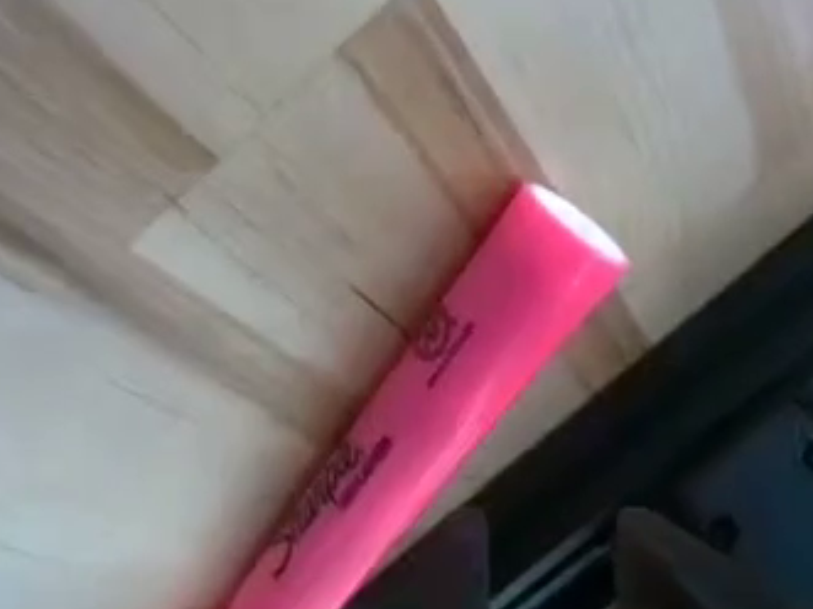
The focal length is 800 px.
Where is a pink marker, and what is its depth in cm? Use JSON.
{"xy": [548, 263], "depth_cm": 10.0}
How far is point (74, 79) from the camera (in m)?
0.071
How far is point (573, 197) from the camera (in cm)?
11.2
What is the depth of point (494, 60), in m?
0.091
